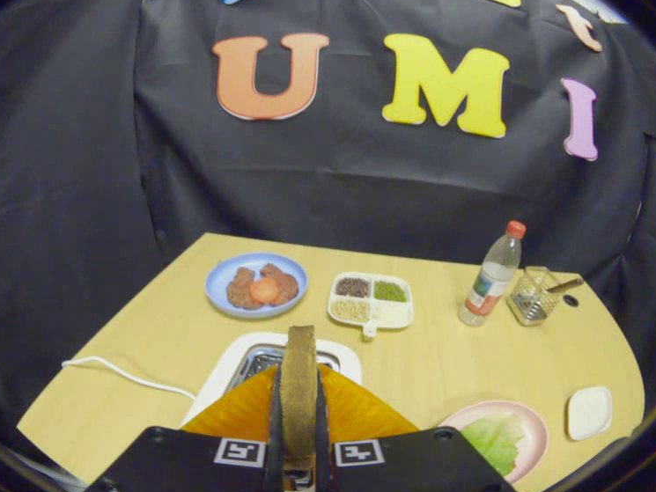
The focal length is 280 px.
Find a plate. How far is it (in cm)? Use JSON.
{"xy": [256, 259], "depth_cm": 62.5}
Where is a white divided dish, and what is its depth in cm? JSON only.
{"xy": [386, 313], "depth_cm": 49.2}
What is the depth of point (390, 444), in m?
0.061
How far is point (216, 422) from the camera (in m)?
0.078
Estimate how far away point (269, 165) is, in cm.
74.0
